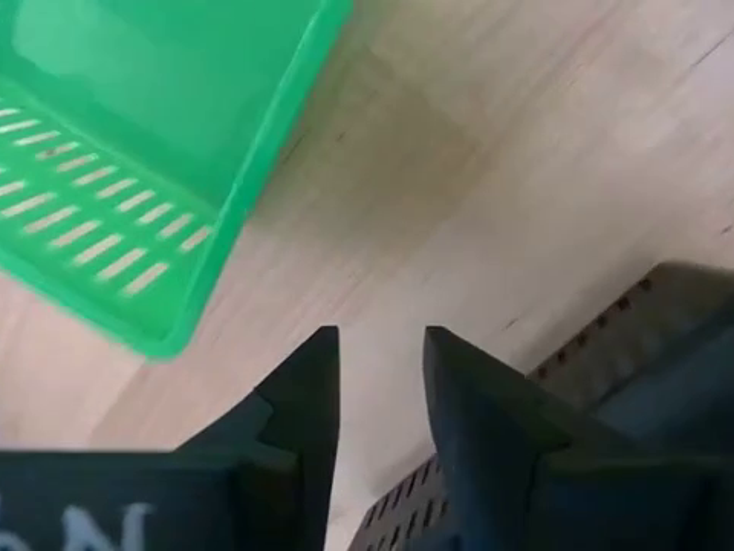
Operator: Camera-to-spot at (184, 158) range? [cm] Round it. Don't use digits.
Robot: fourteen centimetres
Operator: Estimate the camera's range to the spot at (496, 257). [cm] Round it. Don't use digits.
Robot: fourteen centimetres
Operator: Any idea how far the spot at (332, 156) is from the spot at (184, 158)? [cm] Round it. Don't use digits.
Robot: four centimetres
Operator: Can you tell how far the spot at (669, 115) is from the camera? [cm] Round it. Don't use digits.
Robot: twelve centimetres
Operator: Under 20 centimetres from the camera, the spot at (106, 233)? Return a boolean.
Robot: true
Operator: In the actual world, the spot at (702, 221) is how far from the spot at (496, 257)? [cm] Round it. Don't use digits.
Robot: five centimetres
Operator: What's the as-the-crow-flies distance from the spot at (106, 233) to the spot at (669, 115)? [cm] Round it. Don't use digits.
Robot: fourteen centimetres
